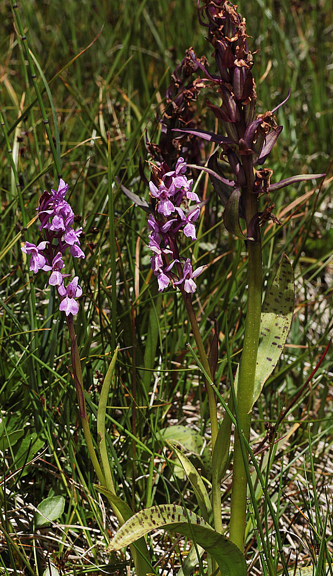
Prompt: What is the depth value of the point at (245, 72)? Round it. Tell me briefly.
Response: About 14 inches from the camera.

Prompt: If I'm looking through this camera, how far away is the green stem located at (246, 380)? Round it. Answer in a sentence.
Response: That's 15 inches.

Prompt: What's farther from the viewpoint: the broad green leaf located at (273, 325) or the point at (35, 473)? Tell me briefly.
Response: Looks like the point at (35, 473).

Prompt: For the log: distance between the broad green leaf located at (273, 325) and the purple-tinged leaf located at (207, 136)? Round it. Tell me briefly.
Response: 4 inches or so.

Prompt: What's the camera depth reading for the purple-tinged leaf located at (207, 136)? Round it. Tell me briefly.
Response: Depth: 15 inches.

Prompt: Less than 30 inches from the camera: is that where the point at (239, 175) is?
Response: yes

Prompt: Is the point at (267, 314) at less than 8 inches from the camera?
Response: no

